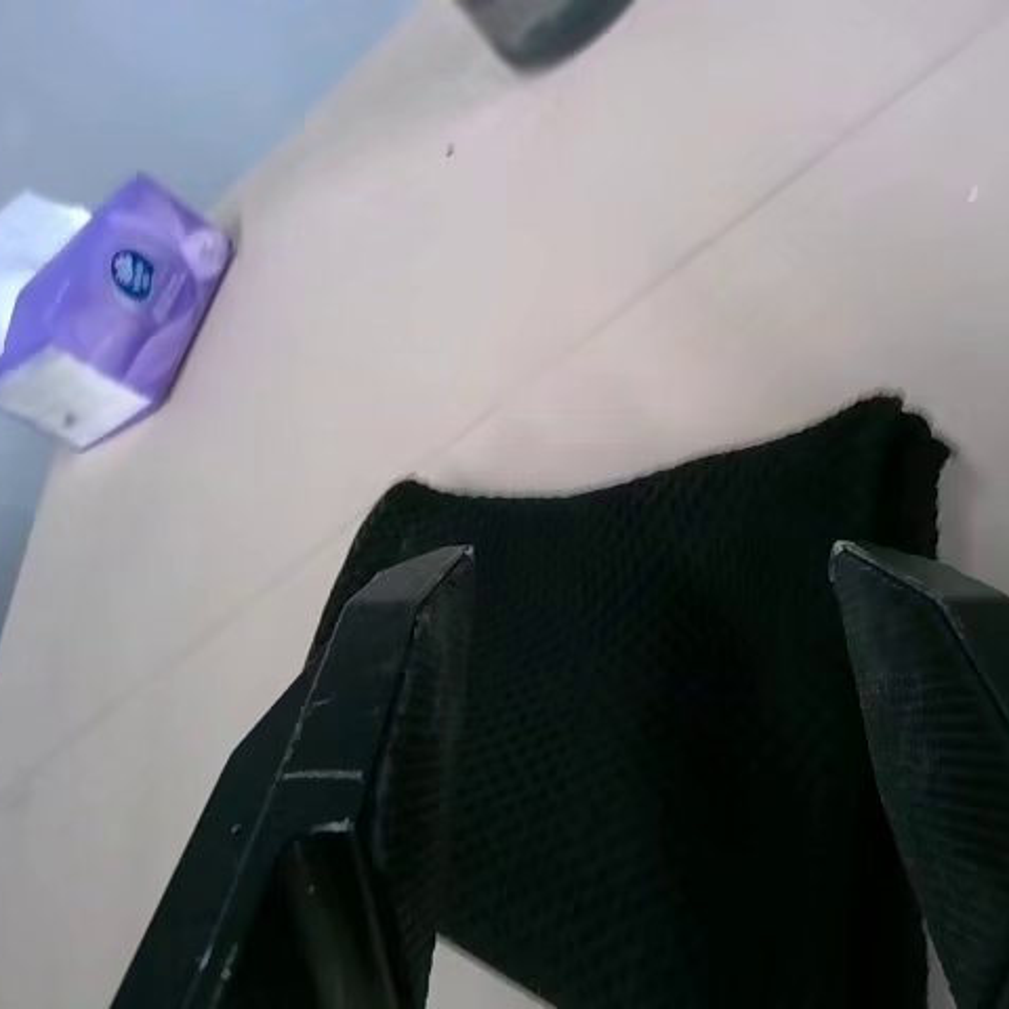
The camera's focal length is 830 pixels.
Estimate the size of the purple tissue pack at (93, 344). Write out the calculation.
Physical size ≈ 15.1 cm
Opposite edges: (48, 432), (169, 196)
Size in pixels = √((169 − 48)² + (432 − 196)²) = 265 px
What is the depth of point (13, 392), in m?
0.445
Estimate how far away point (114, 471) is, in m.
0.453
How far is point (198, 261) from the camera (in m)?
0.471
